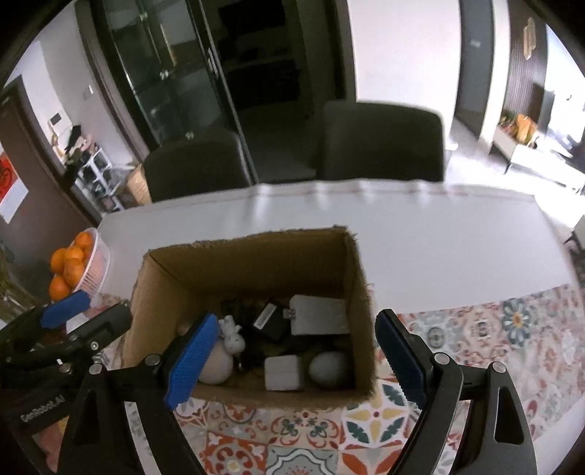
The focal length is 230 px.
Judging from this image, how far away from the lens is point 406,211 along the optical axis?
1.291 ft

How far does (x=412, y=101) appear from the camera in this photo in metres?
0.899

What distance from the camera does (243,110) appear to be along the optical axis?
2.557m

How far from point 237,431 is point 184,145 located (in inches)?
24.99

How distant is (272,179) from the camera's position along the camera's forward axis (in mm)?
1632

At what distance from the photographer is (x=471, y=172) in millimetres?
1486

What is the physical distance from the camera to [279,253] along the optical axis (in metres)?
0.227

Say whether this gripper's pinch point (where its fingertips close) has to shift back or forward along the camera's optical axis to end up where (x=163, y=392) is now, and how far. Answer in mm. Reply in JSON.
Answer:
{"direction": "back", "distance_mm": 75}

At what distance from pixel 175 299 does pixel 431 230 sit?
434mm

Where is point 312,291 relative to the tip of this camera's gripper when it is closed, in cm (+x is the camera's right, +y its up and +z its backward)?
(2.2, -1.8, -17.4)

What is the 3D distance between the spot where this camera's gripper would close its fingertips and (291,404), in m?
0.081

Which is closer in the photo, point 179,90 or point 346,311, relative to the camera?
point 346,311

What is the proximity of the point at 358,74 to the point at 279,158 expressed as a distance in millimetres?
1071

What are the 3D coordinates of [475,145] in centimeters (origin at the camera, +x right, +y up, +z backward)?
(205.1, 121.8, -174.4)

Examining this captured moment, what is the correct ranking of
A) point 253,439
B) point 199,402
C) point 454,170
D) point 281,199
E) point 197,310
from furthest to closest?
1. point 454,170
2. point 281,199
3. point 197,310
4. point 199,402
5. point 253,439

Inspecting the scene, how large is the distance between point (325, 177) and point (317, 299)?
0.461 m

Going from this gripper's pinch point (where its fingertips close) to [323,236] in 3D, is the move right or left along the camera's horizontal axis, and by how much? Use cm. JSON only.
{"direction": "right", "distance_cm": 2.3}

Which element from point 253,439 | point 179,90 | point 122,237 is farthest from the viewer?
point 179,90

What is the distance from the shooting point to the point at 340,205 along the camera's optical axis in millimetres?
428

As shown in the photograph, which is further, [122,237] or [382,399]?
[122,237]

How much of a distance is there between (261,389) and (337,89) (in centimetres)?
145.3

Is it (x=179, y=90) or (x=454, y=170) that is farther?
(x=454, y=170)

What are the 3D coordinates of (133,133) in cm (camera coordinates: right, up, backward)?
(-117.7, 86.0, -114.6)

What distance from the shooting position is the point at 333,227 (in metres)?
0.202

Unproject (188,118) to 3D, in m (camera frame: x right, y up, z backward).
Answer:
(-0.720, 0.887, -1.188)

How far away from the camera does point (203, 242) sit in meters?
0.217

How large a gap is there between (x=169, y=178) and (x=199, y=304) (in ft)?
1.410
